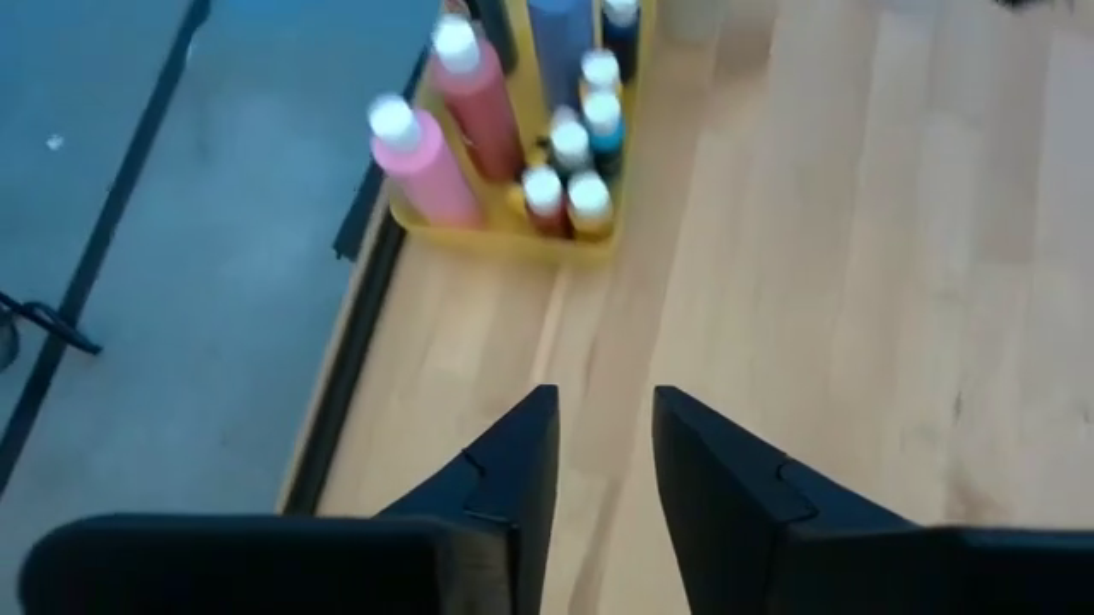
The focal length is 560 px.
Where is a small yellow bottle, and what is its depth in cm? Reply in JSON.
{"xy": [587, 190], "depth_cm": 39.3}
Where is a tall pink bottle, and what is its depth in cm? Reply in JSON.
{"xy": [412, 154], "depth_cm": 36.8}
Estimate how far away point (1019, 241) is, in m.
0.45
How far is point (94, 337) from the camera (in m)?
1.46
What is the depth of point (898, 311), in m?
0.45
